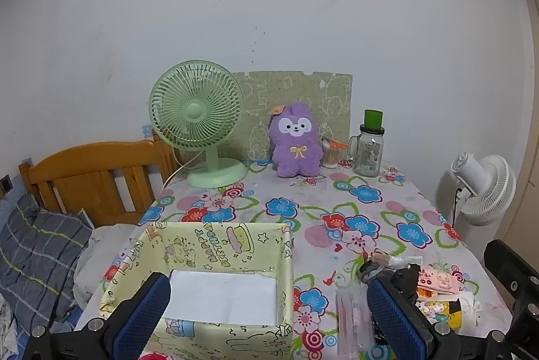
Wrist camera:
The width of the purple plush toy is 0.127 m.
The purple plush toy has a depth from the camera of 0.622 m.
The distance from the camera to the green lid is 0.562 m.
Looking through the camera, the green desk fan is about 0.454 m away.
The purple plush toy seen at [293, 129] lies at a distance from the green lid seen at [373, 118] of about 0.221 m.
